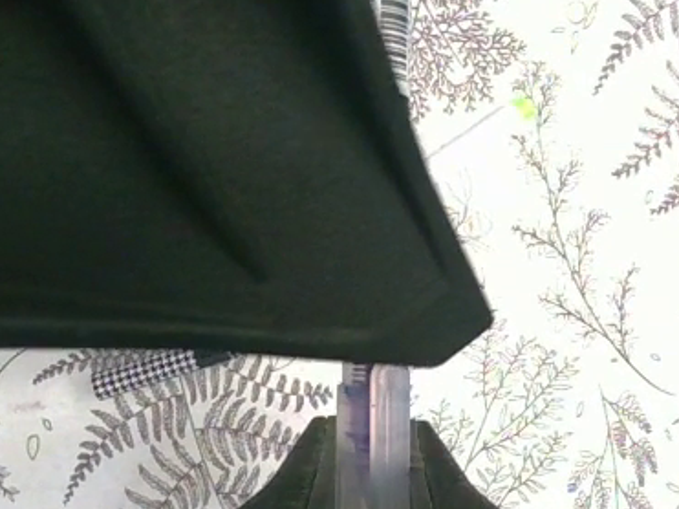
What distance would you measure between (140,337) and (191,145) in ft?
0.073

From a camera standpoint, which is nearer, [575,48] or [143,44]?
[143,44]

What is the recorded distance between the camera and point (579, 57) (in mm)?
271

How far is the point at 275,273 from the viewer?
93 mm

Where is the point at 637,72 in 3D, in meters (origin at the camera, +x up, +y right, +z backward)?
(0.062, 0.103, -0.272)

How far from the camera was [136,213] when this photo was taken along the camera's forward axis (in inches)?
3.34

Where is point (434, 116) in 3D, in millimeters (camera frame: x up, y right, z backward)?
(46, 33, -269)

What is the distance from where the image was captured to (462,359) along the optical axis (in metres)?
0.275

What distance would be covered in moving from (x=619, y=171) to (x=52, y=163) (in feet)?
0.762

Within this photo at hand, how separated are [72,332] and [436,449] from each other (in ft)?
0.199

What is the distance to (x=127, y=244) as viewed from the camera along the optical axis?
0.085 m

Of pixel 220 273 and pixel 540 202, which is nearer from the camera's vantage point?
pixel 220 273

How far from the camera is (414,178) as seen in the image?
94mm

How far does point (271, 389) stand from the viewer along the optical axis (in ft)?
0.891

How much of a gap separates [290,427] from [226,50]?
0.678 ft

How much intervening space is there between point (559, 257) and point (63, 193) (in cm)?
22.0

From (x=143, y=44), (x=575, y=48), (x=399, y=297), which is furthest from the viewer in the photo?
(x=575, y=48)

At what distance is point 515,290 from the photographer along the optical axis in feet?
0.900

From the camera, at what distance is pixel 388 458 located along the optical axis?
11.8 cm

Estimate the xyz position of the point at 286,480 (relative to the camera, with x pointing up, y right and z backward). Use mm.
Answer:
(-31, -7, -107)

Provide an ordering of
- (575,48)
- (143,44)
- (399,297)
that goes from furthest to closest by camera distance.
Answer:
(575,48), (399,297), (143,44)
